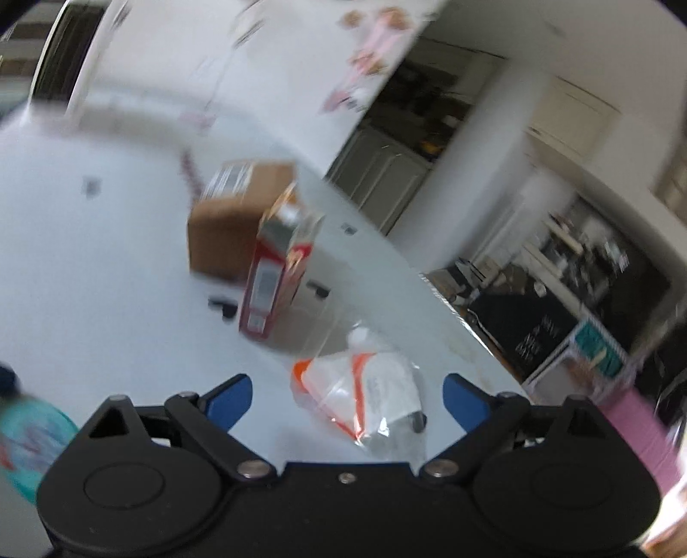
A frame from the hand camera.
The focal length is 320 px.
I want to know how far the spot at (604, 301) is from the camera. (Unit: centimeters) Tell me briefly.

The depth is 157 centimetres.

How much is the distance from the spot at (205, 78) to the spot at (604, 301)? (Unit: centimeters) Tell me briefly.

About 231 centimetres, straight-line.

How far away from the viewer does the spot at (408, 58) sit? (Unit: centimeters) Tell me briefly.

The camera is 227 centimetres from the spot at (408, 58).

What depth does the camera see the spot at (349, 147) at? (Unit: centimeters) Tell me briefly.

Maybe 263 centimetres.

which is nearer, the spot at (338, 40) or the spot at (177, 229)
Tell me briefly.

I'd say the spot at (177, 229).

Could you estimate how far the spot at (345, 456) is from the camera? (Unit: centimeters) Tell me briefly.

Depth: 19 centimetres.

What's the camera depth reading for the spot at (205, 78)? (Unit: centimeters) Tell me briefly.

Around 73 centimetres.

How much distance lies between the spot at (338, 40) and the spot at (177, 229), point to point? (Unit: centimeters) Tell me briefly.

It's about 100 centimetres.

